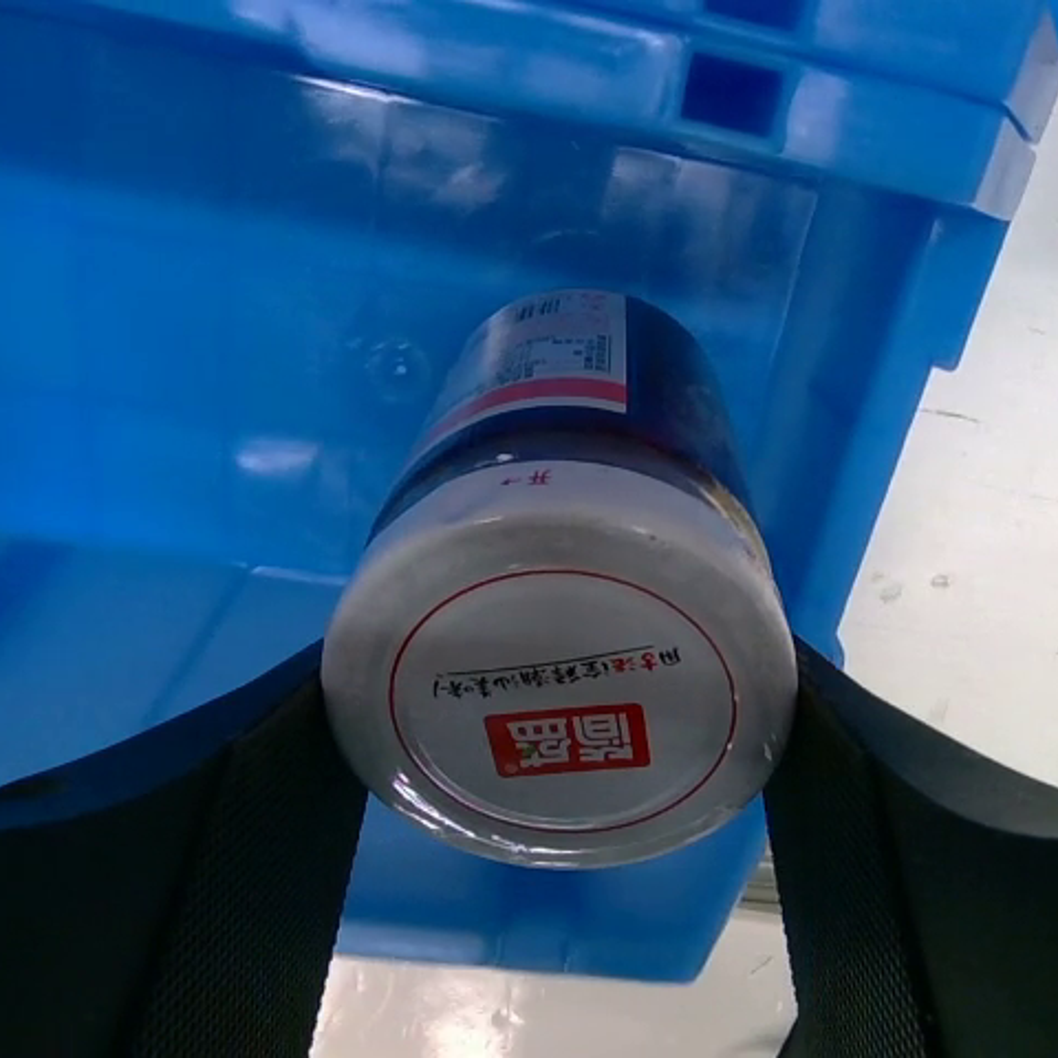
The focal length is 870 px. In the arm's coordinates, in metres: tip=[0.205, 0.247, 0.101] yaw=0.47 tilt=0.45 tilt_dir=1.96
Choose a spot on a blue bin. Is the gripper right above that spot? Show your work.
Blue bin: at (217, 230)
Where the gripper would land: (570, 638)
Offset right in the image ~ -0.082 m
Offset up in the image ~ 0.059 m
Image right, in the arm's axes = (cos(yaw), sin(yaw)) = (cos(0.47), sin(0.47)) = (0.892, 0.453)
Image up, in the arm's axes = (-sin(yaw), cos(yaw)) = (-0.453, 0.892)
Move = offset right * image right + offset up * image up = -0.082 * (0.892, 0.453) + 0.059 * (-0.453, 0.892) = (-0.100, 0.015) m
New position = tip + move = (0.205, 0.247) + (-0.100, 0.015) = (0.105, 0.262) m
Length of the move = sqrt((-0.100)**2 + 0.015**2) = 0.101 m
Lined up (within 0.02 m)? 0.101 >= 0.02, so no
